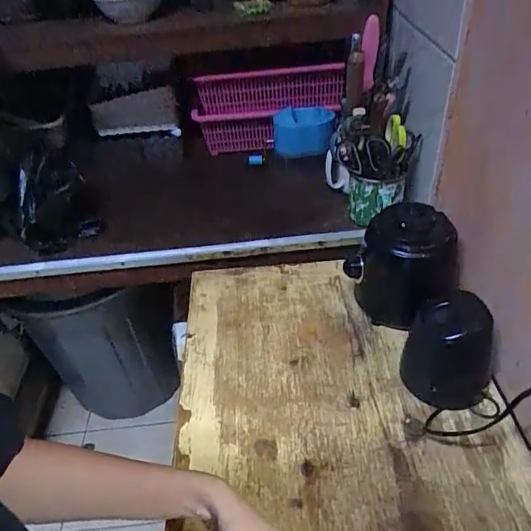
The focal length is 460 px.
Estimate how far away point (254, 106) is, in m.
0.978
